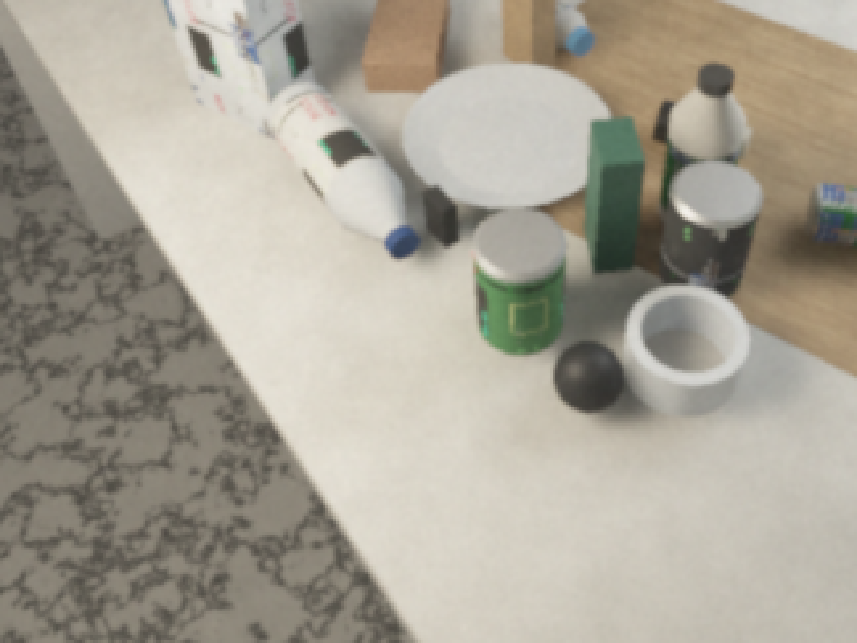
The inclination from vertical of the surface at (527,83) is 64 degrees.
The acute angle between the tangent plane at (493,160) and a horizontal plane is 0 degrees.
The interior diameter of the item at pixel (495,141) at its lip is 20.5 centimetres.
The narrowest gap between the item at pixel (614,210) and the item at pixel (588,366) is 9.8 centimetres.
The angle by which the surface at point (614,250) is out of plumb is 0 degrees.
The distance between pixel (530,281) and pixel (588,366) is 7.9 centimetres.
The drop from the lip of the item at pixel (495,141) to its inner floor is 1.7 centimetres.
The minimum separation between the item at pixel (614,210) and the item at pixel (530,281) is 4.7 centimetres.
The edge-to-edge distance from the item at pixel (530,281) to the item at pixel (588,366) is 2.6 centimetres.
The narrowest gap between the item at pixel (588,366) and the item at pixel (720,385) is 0.8 centimetres.
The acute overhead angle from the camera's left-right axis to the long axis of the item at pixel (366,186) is 59 degrees.
